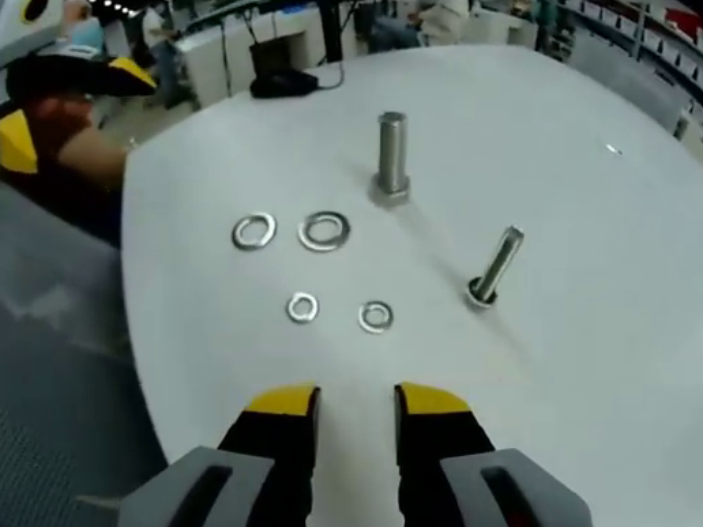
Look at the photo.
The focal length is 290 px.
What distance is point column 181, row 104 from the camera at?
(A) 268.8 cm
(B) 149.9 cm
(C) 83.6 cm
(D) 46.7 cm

A

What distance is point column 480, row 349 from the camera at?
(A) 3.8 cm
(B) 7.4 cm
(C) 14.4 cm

C

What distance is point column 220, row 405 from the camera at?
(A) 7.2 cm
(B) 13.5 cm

B

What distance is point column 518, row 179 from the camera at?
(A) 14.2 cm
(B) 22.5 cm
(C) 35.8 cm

B

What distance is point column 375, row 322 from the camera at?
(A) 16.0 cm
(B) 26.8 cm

A

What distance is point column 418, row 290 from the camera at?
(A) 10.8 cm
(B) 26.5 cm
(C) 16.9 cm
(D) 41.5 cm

C

